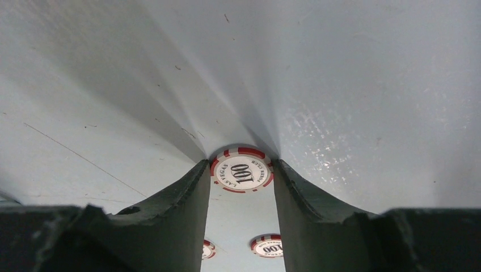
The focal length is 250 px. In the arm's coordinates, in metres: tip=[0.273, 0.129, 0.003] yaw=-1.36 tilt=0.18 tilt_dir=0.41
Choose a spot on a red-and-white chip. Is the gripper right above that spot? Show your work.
Red-and-white chip: pixel (241, 167)
Spot straight below the gripper: (241, 165)
Offset right in the picture: about 0.000 m
Offset up in the picture: about 0.002 m
Picture right, in the arm's axes = (cos(yaw), sin(yaw)) = (cos(-1.36), sin(-1.36)) = (0.209, -0.978)
Picture up, in the arm's axes = (-sin(yaw), cos(yaw)) = (0.978, 0.209)
Move = offset right * picture right + offset up * picture up = 0.000 * (0.209, -0.978) + 0.002 * (0.978, 0.209) = (0.002, 0.000) m
Target = tip + move = (0.273, 0.129) + (0.002, 0.000) = (0.275, 0.129) m
Length of the move = sqrt(0.002^2 + 0.000^2) = 0.002 m
Lined up (within 0.02 m)? 0.002 < 0.02, so yes
